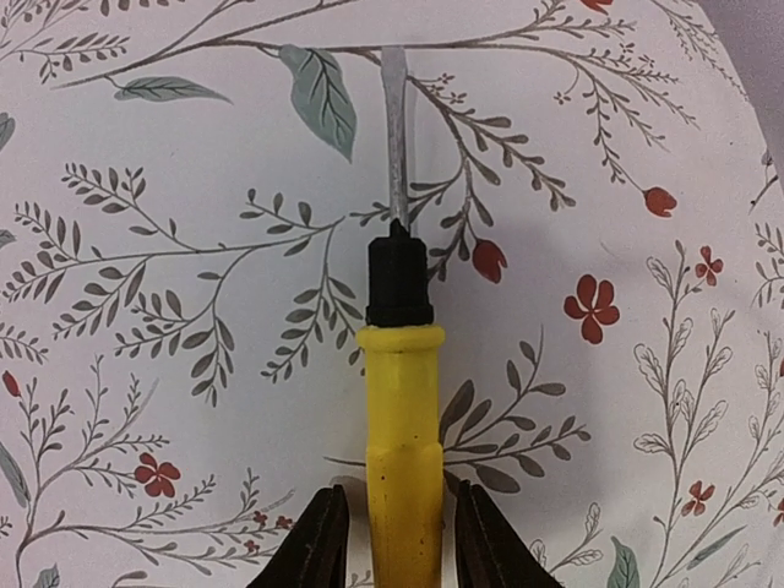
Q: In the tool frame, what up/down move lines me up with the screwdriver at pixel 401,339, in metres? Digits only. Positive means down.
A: -0.04
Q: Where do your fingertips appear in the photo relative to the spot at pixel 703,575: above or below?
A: above
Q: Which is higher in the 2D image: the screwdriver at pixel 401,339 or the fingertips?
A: the screwdriver at pixel 401,339
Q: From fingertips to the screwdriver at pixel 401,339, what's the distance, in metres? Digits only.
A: 0.04
